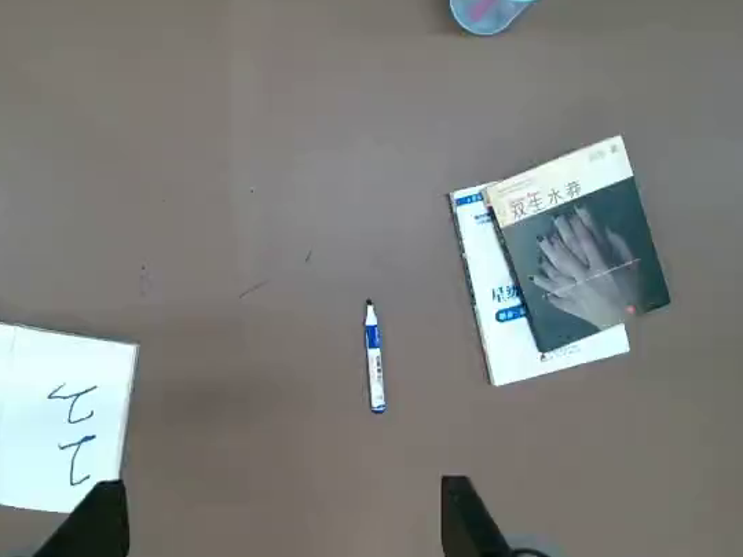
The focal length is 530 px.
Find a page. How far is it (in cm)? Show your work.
Pixel: (66, 400)
Opposite edges: (50, 510), (76, 337)
Size in the image = √((76 − 50)² + (510 − 337)²) = 175 px
True size ≈ 20.8 cm
Distance from the camera = focal length × true size ÷ size in the image = 530 × 20.8 ÷ 175 = 63.0 cm
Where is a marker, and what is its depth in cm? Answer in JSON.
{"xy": [373, 333], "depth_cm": 63.5}
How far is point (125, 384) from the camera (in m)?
0.621
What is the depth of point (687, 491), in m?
0.670
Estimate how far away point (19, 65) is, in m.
0.595
